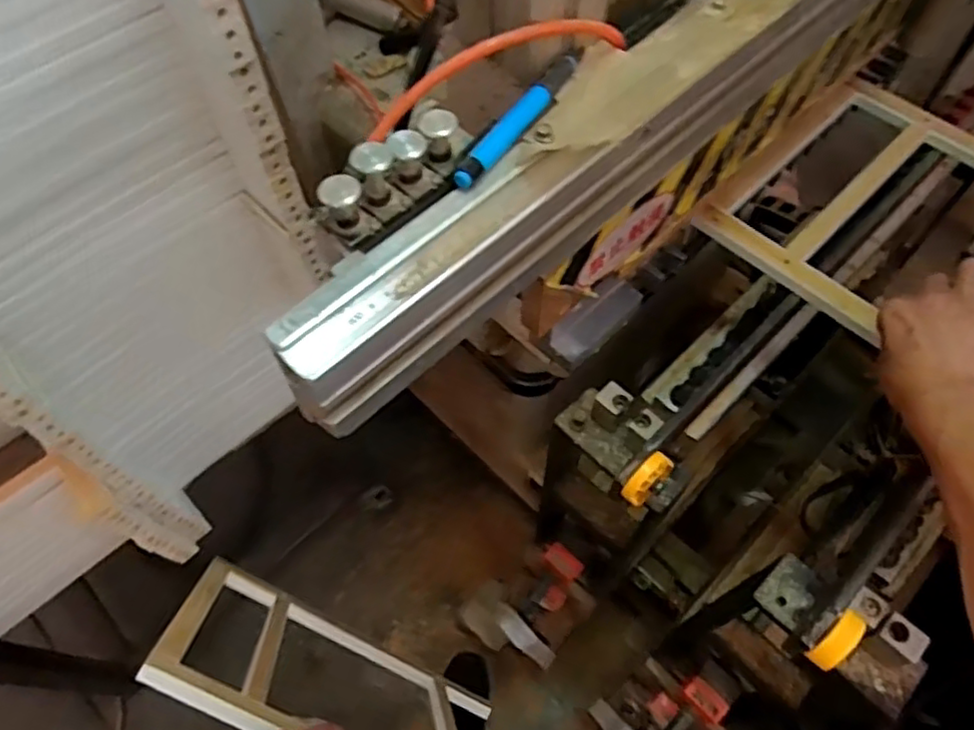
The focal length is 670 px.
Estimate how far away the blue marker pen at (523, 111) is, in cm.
35.7
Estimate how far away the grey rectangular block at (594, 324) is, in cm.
58.9
